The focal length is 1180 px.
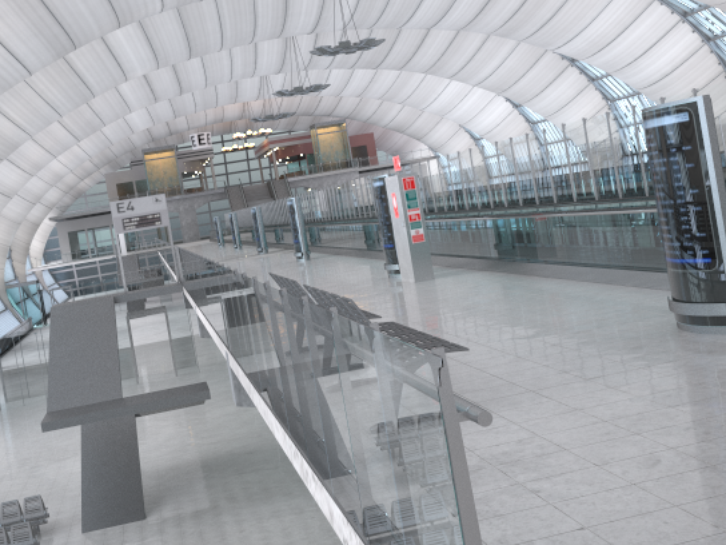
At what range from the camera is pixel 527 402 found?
792cm

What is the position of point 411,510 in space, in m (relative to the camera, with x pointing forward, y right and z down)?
(4.11, 0.17, 0.81)

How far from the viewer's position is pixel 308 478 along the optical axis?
24.8ft

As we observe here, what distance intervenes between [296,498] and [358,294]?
9.60 meters

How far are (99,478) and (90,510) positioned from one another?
4.55ft

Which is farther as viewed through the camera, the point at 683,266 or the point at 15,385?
the point at 15,385

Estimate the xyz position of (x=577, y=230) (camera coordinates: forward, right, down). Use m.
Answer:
(15.40, 2.81, -0.55)

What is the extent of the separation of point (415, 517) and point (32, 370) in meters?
51.0

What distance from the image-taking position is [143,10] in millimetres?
49556

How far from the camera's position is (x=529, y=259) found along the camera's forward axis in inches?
694

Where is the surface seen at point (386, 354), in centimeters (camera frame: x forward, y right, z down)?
(406, 8, 28)

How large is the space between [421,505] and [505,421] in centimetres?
361

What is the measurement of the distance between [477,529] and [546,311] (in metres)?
9.46

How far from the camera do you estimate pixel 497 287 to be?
1636 centimetres

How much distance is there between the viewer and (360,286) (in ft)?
68.7

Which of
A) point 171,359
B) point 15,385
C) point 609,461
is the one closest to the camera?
point 609,461

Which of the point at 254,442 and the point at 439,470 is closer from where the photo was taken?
the point at 439,470

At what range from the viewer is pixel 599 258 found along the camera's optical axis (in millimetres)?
14795

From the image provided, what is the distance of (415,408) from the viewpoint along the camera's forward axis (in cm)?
372

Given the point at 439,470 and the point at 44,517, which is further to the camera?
the point at 44,517

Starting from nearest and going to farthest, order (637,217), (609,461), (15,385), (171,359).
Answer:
(609,461)
(637,217)
(15,385)
(171,359)

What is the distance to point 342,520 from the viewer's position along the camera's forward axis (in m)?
6.21

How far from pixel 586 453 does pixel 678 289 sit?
12.4ft
